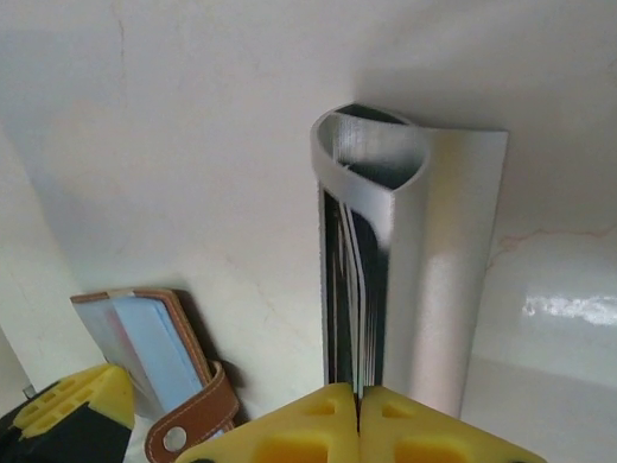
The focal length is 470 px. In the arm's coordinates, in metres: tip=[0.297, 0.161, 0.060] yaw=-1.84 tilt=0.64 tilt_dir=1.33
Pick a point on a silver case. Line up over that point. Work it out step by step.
Silver case: pixel (440, 278)
Where the gripper would land: (459, 306)
Error right in the image: about -0.005 m
Error up in the image: about 0.007 m
Image right, in the arm's axes = (cos(yaw), sin(yaw)) = (cos(-1.84), sin(-1.84)) = (-0.266, -0.964)
Image up, in the arm's axes = (-sin(yaw), cos(yaw)) = (0.964, -0.266)
Move = error right * image right + error up * image up = -0.005 * (-0.266, -0.964) + 0.007 * (0.964, -0.266) = (0.008, 0.003) m
New position = tip + move = (0.297, 0.161) + (0.008, 0.003) = (0.305, 0.164) m
Length of the move = sqrt(0.008^2 + 0.003^2) = 0.009 m
Lined up to begin with (within 0.02 m)? 0.009 < 0.02, so yes
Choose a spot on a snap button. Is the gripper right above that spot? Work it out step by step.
Snap button: pixel (175, 438)
Where the gripper would land: (459, 306)
Error right in the image: about -0.108 m
Error up in the image: about -0.098 m
Image right, in the arm's axes = (cos(yaw), sin(yaw)) = (cos(-1.84), sin(-1.84)) = (-0.266, -0.964)
Image up, in the arm's axes = (-sin(yaw), cos(yaw)) = (0.964, -0.266)
Move = error right * image right + error up * image up = -0.108 * (-0.266, -0.964) + (-0.098) * (0.964, -0.266) = (-0.066, 0.130) m
New position = tip + move = (0.297, 0.161) + (-0.066, 0.130) = (0.231, 0.291) m
Length of the move = sqrt((-0.066)^2 + 0.130^2) = 0.146 m
Lined up (within 0.02 m)? 0.146 >= 0.02, so no
